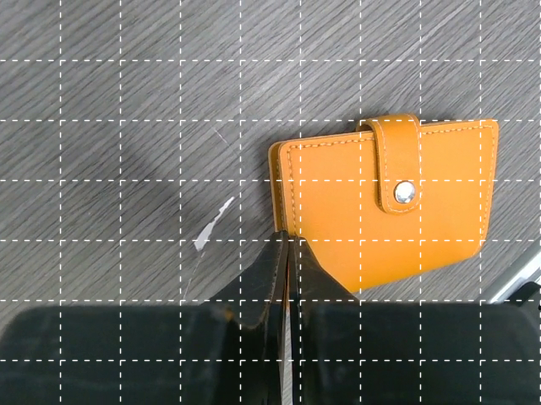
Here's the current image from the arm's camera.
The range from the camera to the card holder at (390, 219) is 0.16 metres.
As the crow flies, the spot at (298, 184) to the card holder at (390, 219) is 0.05 metres.
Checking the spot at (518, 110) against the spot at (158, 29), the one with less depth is the spot at (158, 29).
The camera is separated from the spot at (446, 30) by 0.16 metres.
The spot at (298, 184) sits 0.14 metres from the camera.
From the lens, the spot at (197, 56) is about 0.14 metres away.
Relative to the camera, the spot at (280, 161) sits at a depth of 0.14 metres.
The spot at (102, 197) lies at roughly 0.14 metres from the camera.
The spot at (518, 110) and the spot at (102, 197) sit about 0.21 metres from each other.
